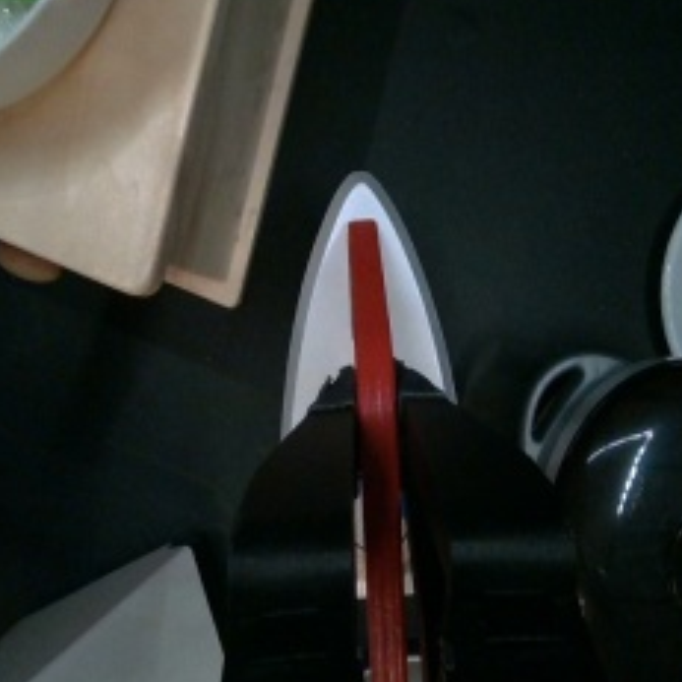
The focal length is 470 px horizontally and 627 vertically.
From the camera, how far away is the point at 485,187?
0.25m

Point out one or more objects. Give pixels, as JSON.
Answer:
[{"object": "iron", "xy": [364, 341]}]

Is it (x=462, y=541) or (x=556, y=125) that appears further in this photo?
(x=556, y=125)

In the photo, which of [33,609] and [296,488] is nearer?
[296,488]

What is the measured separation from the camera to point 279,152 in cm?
24.6

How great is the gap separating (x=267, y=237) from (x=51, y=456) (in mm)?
147

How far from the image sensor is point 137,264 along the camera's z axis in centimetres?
14.2

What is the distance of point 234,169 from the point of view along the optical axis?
197mm

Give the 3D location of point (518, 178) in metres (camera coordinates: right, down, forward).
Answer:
(0.095, -0.066, 0.246)

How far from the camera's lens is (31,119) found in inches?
5.50

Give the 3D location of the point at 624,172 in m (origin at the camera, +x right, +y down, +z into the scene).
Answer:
(0.154, -0.068, 0.245)

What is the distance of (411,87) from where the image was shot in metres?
0.24

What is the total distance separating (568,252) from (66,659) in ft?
0.88

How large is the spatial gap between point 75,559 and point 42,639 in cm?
5.1

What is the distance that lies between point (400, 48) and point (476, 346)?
127mm

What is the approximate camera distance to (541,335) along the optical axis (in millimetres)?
247

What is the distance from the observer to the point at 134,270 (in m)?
0.14

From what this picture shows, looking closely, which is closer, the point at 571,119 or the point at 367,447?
the point at 367,447
